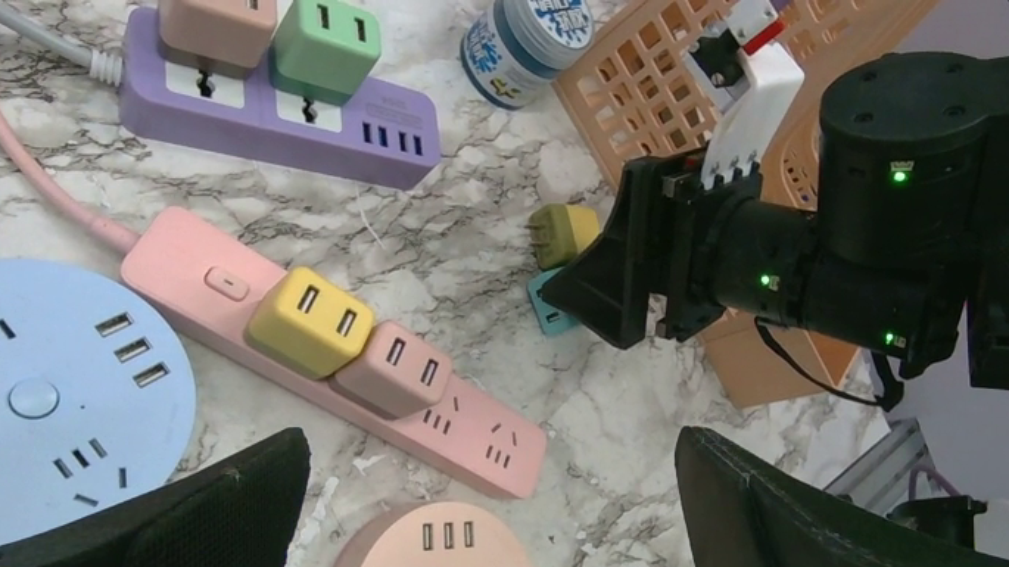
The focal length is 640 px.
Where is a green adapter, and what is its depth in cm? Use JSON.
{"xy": [327, 40], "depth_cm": 29.0}
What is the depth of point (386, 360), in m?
0.27
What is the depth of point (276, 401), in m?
0.31
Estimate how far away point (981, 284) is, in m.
0.25
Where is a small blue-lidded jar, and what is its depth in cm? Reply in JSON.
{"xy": [523, 43], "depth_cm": 40.7}
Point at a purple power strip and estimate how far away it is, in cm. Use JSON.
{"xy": [371, 143], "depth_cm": 34.6}
